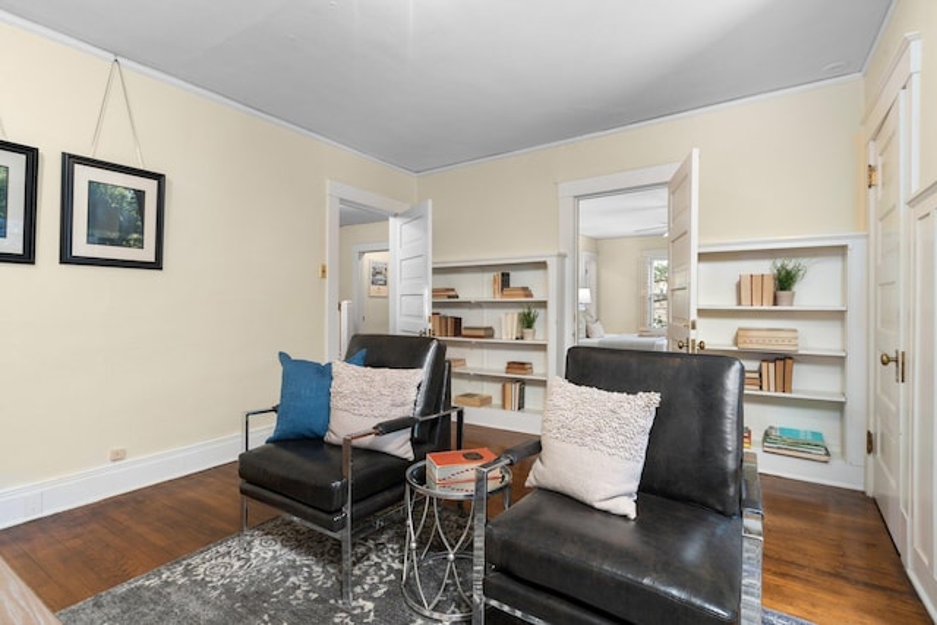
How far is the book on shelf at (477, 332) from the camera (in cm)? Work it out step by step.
Opposite edges: (461, 332), (494, 332)
Actual span ≈ 32.3 cm
Span in pixels = 494 - 461 = 33 px
Focal length ≈ 460 px
Distance from the camera = focal length × actual span / span in pixels = 460 × 32.3 / 33 = 450.2 cm
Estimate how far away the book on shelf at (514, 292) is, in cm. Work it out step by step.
Opposite edges: (500, 293), (532, 293)
Actual span ≈ 29.7 cm
Span in pixels = 532 - 500 = 32 px
Distance from the camera = focal length × actual span / span in pixels = 460 × 29.7 / 32 = 426.9 cm
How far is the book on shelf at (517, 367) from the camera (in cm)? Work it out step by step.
Opposite edges: (504, 367), (533, 369)
Actual span ≈ 26.5 cm
Span in pixels = √((533 - 504)² + (369 - 367)²) = 29 px
Distance from the camera = focal length × actual span / span in pixels = 460 × 26.5 / 29 = 420.3 cm
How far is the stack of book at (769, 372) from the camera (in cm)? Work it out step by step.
Opposite edges: (745, 374), (793, 374)
Actual span ≈ 32.2 cm
Span in pixels = 793 - 745 = 48 px
Distance from the camera = focal length × actual span / span in pixels = 460 × 32.2 / 48 = 308.6 cm
